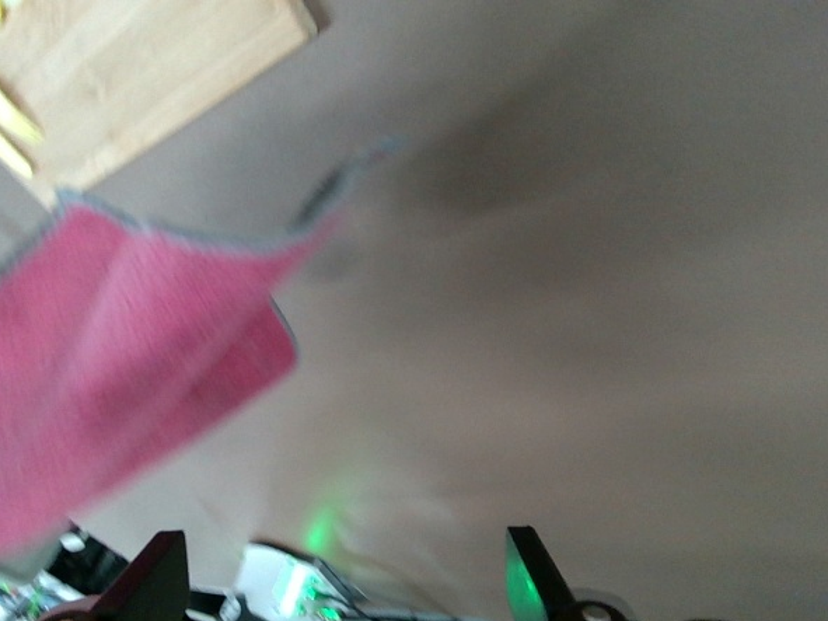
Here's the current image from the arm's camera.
[INFO] the magenta-red cloth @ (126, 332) left/right from fingers: 104 millimetres left
[INFO] the magenta-red cloth forward offset from the jaw tips along the gripper's pointing direction: 86 millimetres
[INFO] Own-frame vertical gripper shift toward the magenta-red cloth: Up
